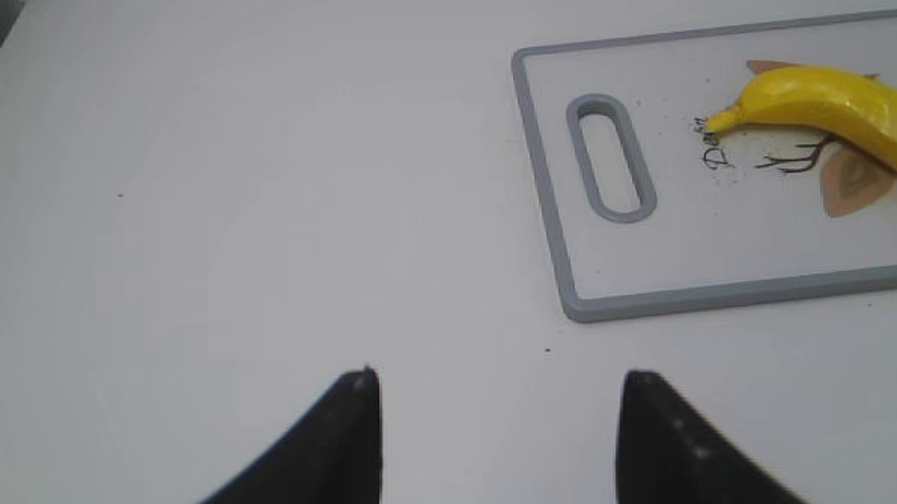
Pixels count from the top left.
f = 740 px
Is the tool tip closer to the slot handle at (611,158) or the board at (721,297)?
a: the slot handle
b: the board
-> b
